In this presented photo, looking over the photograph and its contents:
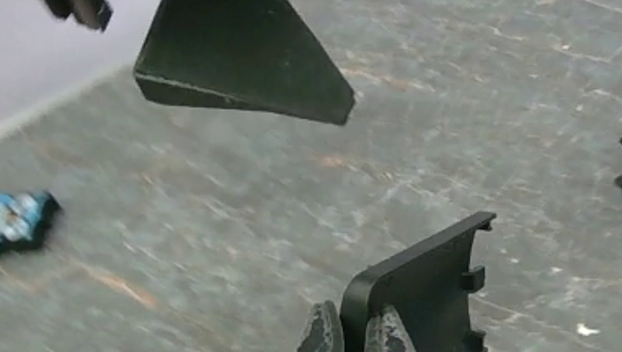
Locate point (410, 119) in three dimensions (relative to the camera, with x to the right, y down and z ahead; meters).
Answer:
(0.079, -0.043, 0.552)

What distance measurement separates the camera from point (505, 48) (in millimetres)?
592

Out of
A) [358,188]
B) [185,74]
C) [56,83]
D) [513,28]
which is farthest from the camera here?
[56,83]

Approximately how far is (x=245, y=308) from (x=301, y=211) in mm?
89

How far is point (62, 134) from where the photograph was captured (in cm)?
64.5

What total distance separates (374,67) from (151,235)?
0.775ft

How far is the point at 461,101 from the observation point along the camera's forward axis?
55.4 cm

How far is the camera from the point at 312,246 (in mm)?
479

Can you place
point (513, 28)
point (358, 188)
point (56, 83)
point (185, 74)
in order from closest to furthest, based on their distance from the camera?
point (185, 74) → point (358, 188) → point (513, 28) → point (56, 83)

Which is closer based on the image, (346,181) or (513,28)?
(346,181)

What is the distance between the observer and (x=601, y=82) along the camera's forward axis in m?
0.533

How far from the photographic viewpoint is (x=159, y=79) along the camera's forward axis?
252 mm

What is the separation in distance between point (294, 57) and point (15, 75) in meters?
0.572

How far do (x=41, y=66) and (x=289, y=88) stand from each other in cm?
57.4

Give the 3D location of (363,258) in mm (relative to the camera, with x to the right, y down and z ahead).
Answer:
(36, 55, 462)

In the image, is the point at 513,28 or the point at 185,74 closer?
the point at 185,74

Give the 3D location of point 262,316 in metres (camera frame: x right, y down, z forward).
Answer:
(-0.030, 0.090, 0.445)

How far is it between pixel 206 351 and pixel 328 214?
0.421 ft

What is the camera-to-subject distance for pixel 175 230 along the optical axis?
52.3 centimetres

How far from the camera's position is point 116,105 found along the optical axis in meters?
0.660

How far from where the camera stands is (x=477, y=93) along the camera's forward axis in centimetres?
55.8
